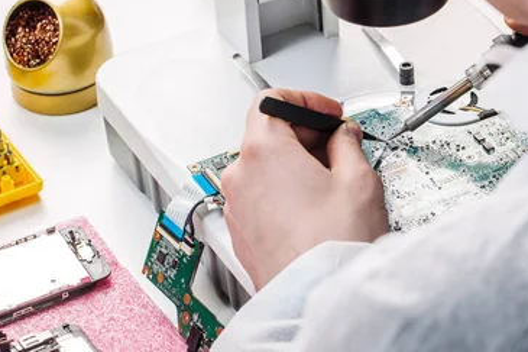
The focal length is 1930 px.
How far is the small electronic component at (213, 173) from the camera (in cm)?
107.4
